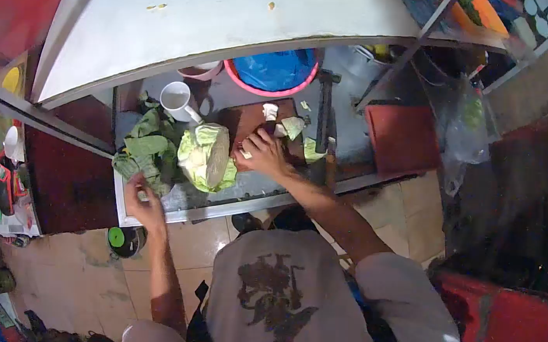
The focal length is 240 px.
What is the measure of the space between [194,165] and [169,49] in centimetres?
27.7

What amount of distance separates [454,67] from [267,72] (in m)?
0.65

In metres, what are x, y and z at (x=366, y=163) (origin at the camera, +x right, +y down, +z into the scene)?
(0.260, -0.017, 0.643)

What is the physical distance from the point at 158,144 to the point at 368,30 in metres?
0.51

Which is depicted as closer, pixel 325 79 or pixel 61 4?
pixel 61 4

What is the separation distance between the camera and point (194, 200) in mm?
608

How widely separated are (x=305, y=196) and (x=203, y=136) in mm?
258

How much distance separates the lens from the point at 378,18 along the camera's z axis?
0.33 meters

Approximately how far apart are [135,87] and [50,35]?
352 mm

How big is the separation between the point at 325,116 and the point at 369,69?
26.4cm

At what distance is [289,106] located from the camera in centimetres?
64.5

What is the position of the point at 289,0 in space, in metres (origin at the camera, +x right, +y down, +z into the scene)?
(0.034, -0.276, 0.321)

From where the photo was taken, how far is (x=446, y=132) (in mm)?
614

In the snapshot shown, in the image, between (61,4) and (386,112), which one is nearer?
(61,4)

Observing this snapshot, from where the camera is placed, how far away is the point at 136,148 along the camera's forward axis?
20.35 inches

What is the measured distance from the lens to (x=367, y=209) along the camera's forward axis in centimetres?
158.7

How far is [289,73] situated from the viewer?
1.842 ft

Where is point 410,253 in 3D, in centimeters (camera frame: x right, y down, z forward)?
(101.7, 62.4, 149.6)

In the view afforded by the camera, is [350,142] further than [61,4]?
Yes

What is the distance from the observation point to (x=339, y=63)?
682 millimetres

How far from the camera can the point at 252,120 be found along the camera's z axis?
24.13 inches
